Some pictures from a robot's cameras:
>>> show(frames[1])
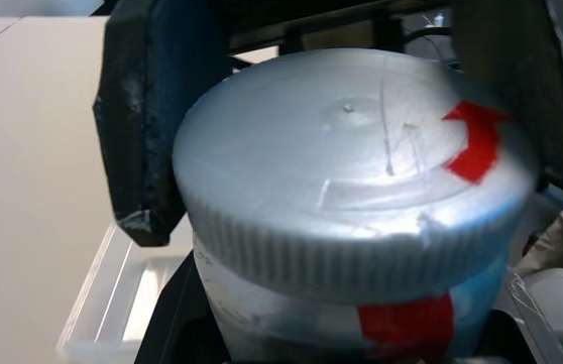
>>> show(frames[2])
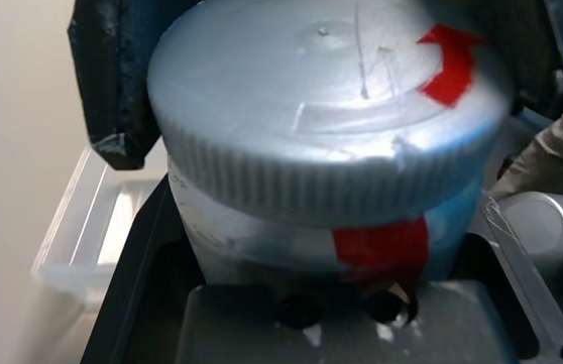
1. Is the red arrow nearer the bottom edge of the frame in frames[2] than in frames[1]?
no
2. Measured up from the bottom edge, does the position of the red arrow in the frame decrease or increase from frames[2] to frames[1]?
decrease
